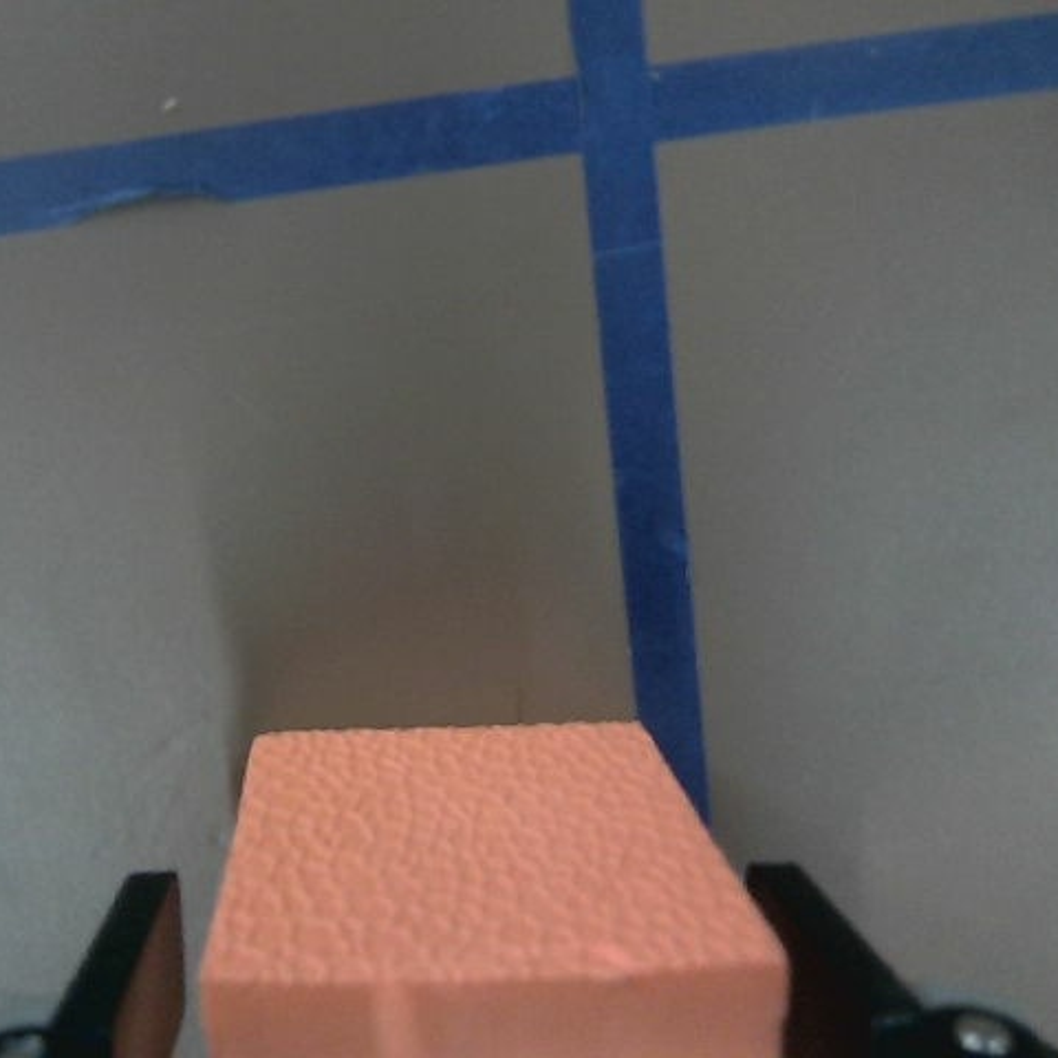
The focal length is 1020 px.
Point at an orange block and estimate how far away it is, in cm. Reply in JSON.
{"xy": [444, 891], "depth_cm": 11.6}
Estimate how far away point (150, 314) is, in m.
0.143
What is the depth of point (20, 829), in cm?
16.0
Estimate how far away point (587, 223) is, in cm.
14.1
